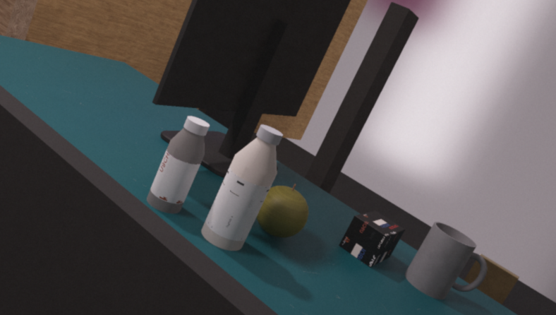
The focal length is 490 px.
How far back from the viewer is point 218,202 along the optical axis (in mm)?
612

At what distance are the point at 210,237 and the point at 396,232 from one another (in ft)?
1.085

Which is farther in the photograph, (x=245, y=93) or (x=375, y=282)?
(x=245, y=93)

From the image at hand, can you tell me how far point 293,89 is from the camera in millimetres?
1091

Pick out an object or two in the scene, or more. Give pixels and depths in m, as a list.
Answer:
- mug (443, 262): 0.754 m
- box (371, 237): 0.768 m
- monitor (249, 57): 0.872 m
- bottle (178, 167): 0.621 m

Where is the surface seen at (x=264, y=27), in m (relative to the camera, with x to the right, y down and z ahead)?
(-0.023, -0.228, 0.865)

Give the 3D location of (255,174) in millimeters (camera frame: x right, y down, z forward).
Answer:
(-27, 20, 589)

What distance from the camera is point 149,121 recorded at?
3.170ft

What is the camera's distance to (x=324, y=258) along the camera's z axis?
2.384ft

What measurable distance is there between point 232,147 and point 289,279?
371 millimetres

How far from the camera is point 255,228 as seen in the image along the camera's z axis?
717mm

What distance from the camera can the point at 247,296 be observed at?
265 millimetres

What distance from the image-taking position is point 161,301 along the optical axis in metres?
0.277

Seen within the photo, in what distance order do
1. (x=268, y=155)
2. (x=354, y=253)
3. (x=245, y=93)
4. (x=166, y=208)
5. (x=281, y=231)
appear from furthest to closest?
(x=245, y=93), (x=354, y=253), (x=281, y=231), (x=166, y=208), (x=268, y=155)

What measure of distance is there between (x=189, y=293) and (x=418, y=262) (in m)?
0.587

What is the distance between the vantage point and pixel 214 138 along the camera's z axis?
3.363 ft

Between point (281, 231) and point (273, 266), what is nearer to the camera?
point (273, 266)

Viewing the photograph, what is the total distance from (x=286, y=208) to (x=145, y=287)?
0.410m
